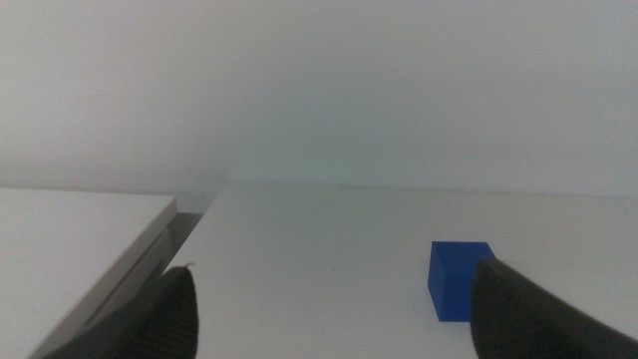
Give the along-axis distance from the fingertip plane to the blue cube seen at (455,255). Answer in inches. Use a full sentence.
Along the tool axis, the blue cube seen at (455,255) sits beyond the tool tip by 9.9 inches.
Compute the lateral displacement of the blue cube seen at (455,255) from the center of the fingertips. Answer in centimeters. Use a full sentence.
Lining my fingers up with the blue cube seen at (455,255) takes a sideways move of 11.7 centimeters right.
